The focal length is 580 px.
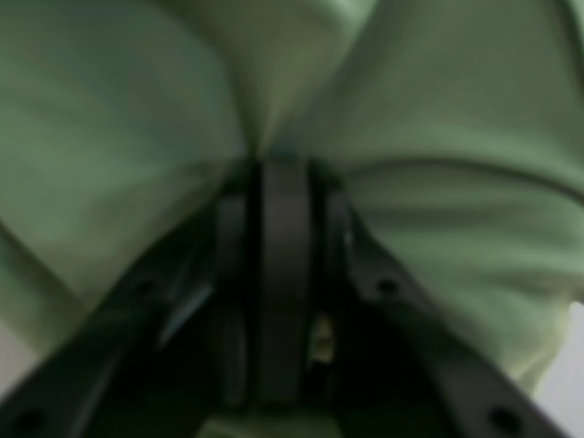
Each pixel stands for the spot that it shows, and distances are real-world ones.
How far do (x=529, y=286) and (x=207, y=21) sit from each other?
0.289ft

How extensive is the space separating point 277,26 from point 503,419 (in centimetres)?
8.1

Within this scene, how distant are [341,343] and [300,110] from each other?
50mm

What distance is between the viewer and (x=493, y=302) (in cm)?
12.5

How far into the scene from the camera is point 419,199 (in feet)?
0.409

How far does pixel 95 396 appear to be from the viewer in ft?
0.210

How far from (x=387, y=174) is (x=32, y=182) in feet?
0.230

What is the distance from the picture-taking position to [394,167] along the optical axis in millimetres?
123

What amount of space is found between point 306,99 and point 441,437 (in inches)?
2.88

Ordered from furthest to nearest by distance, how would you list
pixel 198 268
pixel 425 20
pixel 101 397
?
pixel 425 20 → pixel 198 268 → pixel 101 397

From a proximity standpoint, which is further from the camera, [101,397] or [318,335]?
[318,335]

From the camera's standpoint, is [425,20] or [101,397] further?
[425,20]

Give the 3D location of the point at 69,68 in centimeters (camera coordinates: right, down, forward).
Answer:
(-4.1, -2.8, 10.4)

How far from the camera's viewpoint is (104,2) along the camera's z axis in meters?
0.107

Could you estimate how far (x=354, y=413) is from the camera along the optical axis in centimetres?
9.1

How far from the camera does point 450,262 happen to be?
0.125m

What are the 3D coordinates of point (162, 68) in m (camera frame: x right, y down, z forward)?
(-0.025, -0.029, 0.110)

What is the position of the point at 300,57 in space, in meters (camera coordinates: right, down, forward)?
(0.002, -0.032, 0.114)

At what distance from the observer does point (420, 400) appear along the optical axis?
0.070 meters

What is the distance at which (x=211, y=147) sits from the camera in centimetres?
11.3

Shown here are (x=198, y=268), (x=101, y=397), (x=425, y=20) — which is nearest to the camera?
(x=101, y=397)

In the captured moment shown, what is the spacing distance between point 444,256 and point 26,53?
9.2 centimetres

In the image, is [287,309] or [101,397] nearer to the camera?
[101,397]
